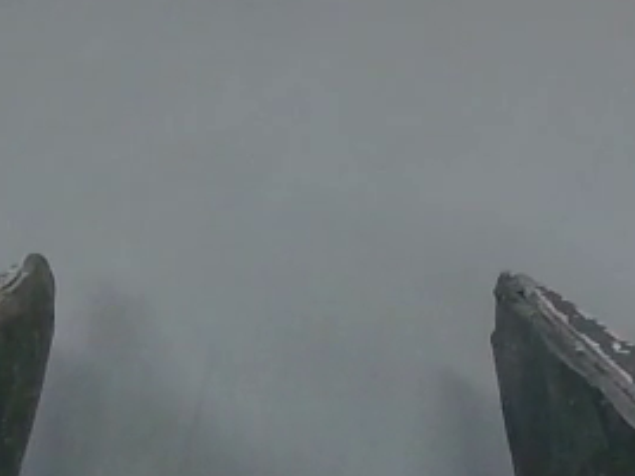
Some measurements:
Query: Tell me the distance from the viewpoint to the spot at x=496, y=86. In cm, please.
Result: 21.3
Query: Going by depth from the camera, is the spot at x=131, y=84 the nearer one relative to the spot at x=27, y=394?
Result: No.
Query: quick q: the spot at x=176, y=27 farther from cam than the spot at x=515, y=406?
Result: Yes.
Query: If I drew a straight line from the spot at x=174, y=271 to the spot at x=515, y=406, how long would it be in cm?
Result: 7.7
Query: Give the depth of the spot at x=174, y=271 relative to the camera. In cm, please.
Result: 18.7
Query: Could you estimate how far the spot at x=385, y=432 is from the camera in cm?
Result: 18.0
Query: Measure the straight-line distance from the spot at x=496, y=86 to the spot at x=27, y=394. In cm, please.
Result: 12.6
